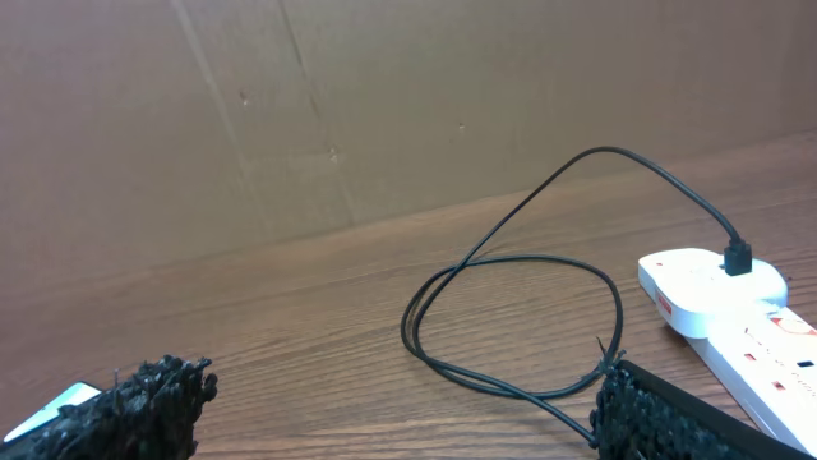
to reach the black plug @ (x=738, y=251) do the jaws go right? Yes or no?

yes

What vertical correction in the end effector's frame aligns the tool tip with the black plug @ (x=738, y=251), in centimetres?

5.1 down

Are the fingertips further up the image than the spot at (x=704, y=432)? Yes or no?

yes

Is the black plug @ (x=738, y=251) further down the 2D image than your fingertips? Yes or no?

no

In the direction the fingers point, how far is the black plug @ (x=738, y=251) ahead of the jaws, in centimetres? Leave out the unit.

16.2

